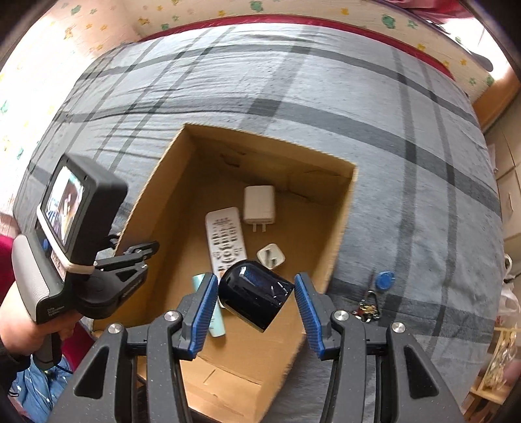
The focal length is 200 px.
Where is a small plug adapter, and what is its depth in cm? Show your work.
Location: (271, 256)
Endpoints: (264, 247), (277, 266)
Apparent size = √((277 − 264)² + (266 − 247)²) = 23 px
Physical size ≈ 3.0 cm
Depth = focal length × physical size ÷ apparent size = 200 × 3.0 ÷ 23 = 26.1 cm
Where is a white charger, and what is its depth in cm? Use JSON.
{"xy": [259, 205], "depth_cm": 27.3}
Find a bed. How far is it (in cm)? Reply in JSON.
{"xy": [293, 97], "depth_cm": 35.5}
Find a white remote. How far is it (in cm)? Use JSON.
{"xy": [224, 240], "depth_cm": 26.6}
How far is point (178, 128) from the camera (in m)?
0.380
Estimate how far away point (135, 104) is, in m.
0.447
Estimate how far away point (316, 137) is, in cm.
32.0
